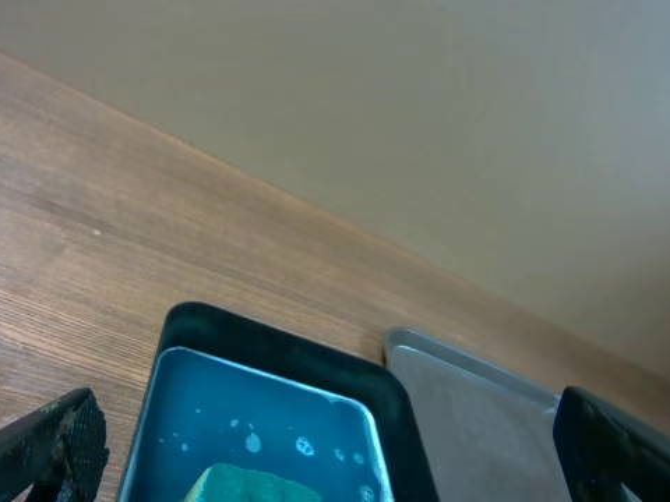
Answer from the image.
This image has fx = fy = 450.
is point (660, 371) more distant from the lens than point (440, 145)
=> yes
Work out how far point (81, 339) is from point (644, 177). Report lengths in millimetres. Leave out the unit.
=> 725
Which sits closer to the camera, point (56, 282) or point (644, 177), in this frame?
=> point (56, 282)
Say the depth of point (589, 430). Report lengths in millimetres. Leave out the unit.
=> 82
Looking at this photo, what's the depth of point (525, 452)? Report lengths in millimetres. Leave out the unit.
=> 437
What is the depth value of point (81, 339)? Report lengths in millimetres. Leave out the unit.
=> 276
